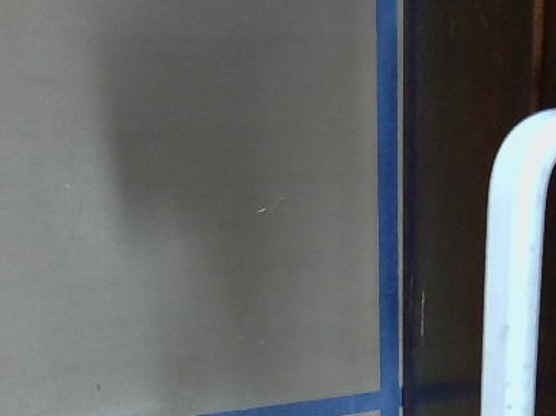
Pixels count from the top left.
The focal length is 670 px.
Distance of the white handle near (519,326) from the lens? 144 millimeters
How far from the camera would you say the spot at (412,133) is? 291 millimeters
How distant is the white handle near (519,326) from the spot at (185,403)? 200 millimeters
How far does the spot at (208,2) lie from the point of view of this shot? 289 millimeters
the depth at the spot at (185,403)? 308 millimeters
150 millimeters — is the spot at (391,154) closer than that to the camera? Reply YES or NO. NO
